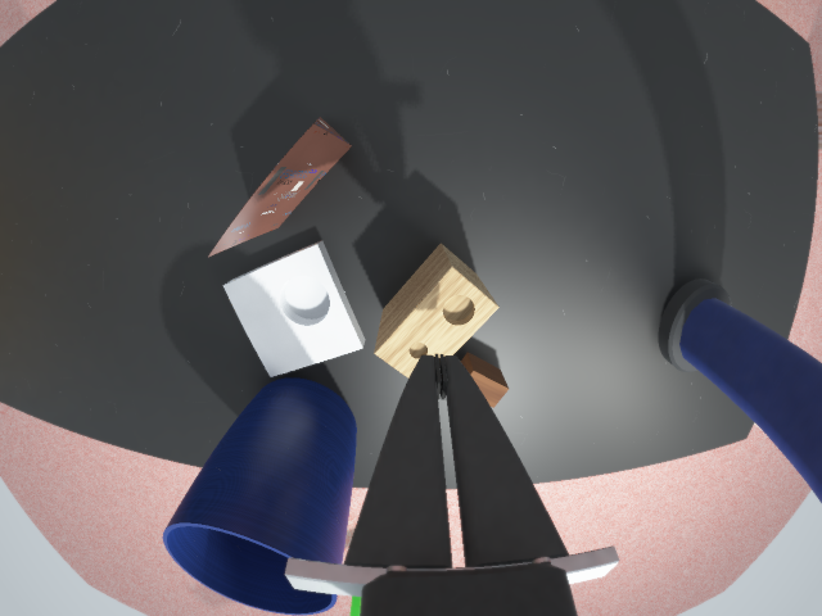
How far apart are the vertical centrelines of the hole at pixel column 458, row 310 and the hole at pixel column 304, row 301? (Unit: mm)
103

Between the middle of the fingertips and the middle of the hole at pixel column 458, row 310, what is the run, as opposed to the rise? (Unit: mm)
20

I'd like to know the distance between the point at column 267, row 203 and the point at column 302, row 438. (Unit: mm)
149

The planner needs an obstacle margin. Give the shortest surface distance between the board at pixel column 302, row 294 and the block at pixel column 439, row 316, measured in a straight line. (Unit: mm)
22

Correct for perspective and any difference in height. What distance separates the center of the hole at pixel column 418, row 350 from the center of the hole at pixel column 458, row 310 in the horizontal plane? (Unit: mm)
32

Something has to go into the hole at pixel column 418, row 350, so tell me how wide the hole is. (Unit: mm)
10

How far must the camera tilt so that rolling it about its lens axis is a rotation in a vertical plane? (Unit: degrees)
70

